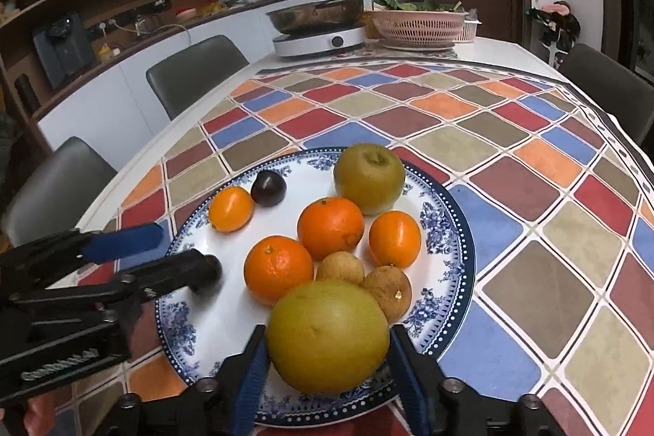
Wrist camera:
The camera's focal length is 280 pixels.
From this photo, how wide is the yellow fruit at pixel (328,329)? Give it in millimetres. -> 46 millimetres.
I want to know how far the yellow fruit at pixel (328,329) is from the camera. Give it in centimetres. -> 9.3 centimetres.
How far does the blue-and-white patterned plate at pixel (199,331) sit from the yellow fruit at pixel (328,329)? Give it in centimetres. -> 10.4 centimetres.
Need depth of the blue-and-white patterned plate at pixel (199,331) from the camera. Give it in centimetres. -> 15.6 centimetres.
